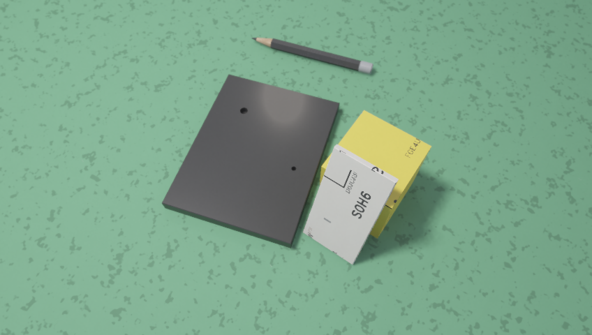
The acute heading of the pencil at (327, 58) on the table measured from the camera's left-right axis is 19 degrees.
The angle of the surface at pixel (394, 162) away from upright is 90 degrees.
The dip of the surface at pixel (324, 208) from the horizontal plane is 67 degrees.
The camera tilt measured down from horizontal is 62 degrees.
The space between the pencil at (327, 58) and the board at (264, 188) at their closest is 4.7 centimeters.
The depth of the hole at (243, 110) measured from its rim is 0.6 centimeters.
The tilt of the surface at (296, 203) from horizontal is 0 degrees.
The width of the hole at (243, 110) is 0.7 centimeters.
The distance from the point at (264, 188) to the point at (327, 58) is 15.2 centimeters.
